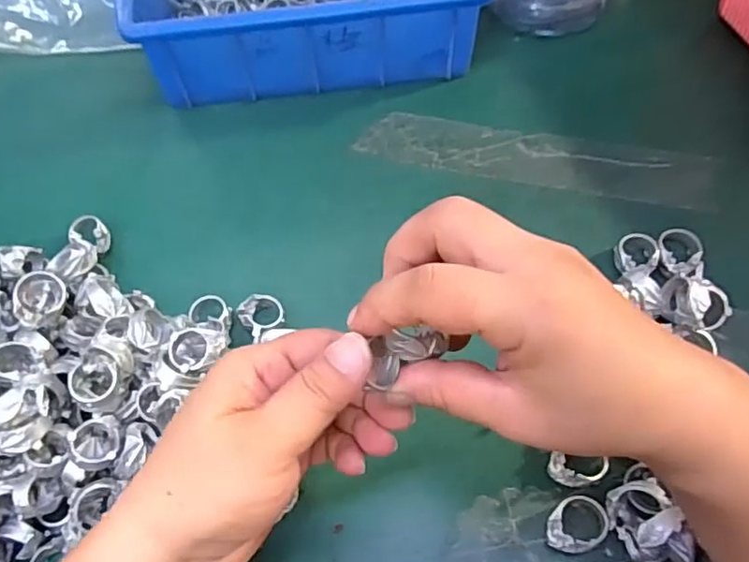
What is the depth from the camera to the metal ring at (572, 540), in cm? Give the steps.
Edge pixels: (546, 524), (610, 524)
Actual span parallel to the image plane ≈ 3.2 cm
Span in the image = 610 - 546 = 64 px
Focal length ≈ 590 px
Depth = focal length * actual span / span in the image = 590 * 3.2 / 64 = 29.5 cm
